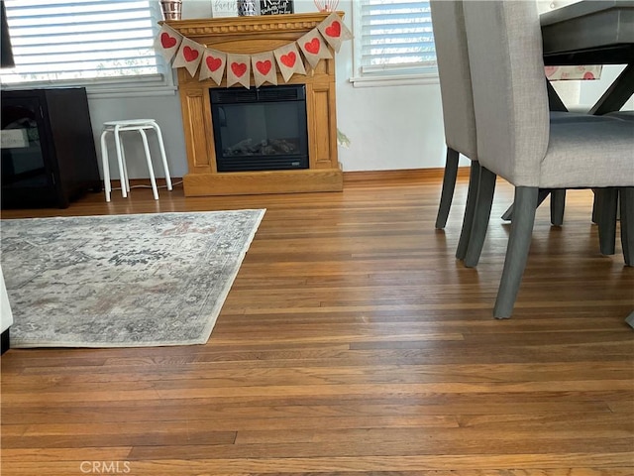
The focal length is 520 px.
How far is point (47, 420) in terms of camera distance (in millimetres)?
1194

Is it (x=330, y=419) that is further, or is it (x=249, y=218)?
(x=249, y=218)

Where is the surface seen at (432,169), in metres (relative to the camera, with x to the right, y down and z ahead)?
(0.80, -0.48, 3.65)

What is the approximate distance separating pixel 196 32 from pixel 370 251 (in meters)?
1.83

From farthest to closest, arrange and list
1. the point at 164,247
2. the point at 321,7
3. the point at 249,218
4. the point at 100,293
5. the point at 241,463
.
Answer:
the point at 321,7 > the point at 249,218 > the point at 164,247 > the point at 100,293 > the point at 241,463

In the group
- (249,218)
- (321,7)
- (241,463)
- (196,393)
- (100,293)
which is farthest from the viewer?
(321,7)

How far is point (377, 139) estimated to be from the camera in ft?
11.9

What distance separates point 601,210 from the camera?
2039 millimetres

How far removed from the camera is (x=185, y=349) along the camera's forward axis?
1471 mm

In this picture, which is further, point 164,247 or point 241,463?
point 164,247

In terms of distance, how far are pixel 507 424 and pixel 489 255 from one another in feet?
3.52

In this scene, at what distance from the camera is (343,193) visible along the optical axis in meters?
3.30

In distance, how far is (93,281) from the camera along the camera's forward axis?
6.55ft

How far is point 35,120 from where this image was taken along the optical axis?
3105mm

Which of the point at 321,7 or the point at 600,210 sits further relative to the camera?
the point at 321,7

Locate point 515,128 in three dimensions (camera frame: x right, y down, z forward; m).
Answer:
(0.53, -0.29, 1.41)

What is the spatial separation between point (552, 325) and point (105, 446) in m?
1.21

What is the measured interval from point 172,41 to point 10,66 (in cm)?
116

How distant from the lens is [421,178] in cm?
366

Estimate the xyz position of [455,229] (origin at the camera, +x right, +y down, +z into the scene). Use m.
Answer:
(0.64, -0.04, 2.43)

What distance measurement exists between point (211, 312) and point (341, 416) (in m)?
0.67

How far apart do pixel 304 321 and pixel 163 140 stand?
2.52m

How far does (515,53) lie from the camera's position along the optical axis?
1346 millimetres
